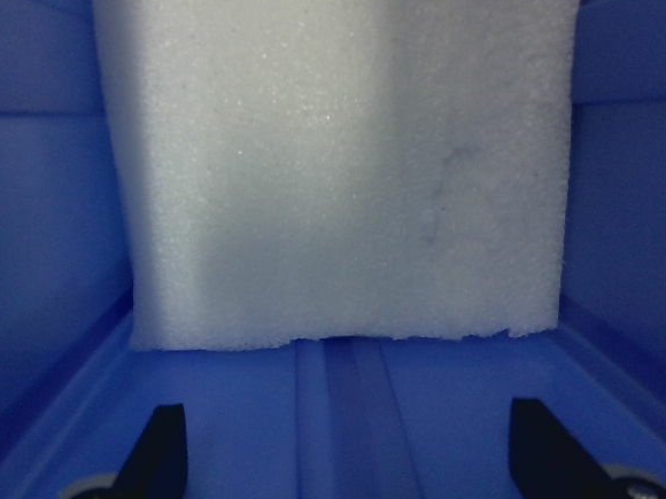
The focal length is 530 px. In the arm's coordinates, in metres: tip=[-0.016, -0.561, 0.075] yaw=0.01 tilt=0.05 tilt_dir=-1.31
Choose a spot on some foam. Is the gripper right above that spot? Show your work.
Foam: at (334, 142)
Going straight down, the gripper lands at: (342, 412)
Offset right in the picture: about 0.002 m
Offset up in the picture: about 0.081 m
Picture right, in the arm's axes = (cos(yaw), sin(yaw)) = (cos(0.01), sin(0.01)) = (1.000, 0.010)
Picture up, in the arm's axes = (-sin(yaw), cos(yaw)) = (-0.010, 1.000)
Move = offset right * picture right + offset up * picture up = 0.002 * (1.000, 0.010) + 0.081 * (-0.010, 1.000) = (0.001, 0.081) m
Goal = tip + move = (-0.016, -0.561) + (0.001, 0.081) = (-0.015, -0.480) m
Distance to move = sqrt(0.001^2 + 0.081^2) = 0.081 m
Lined up (within 0.02 m)? 0.081 >= 0.02, so no
